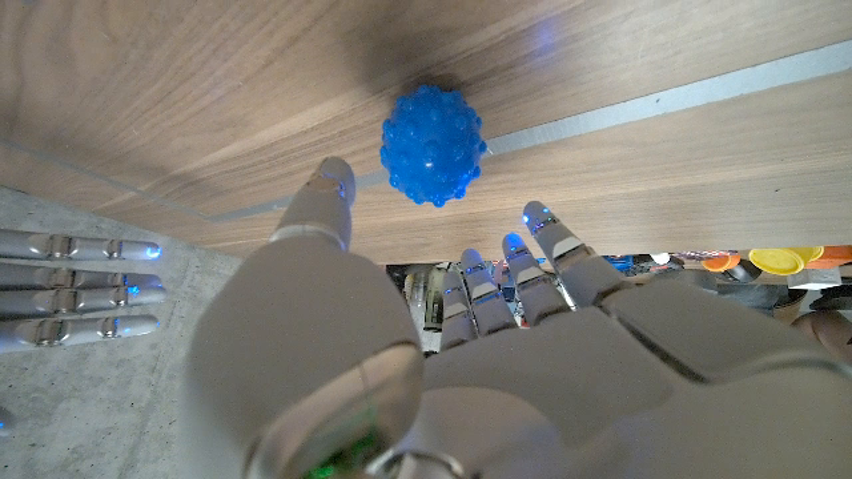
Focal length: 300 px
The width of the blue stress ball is 5.8 cm.
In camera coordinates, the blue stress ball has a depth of 16.2 cm.
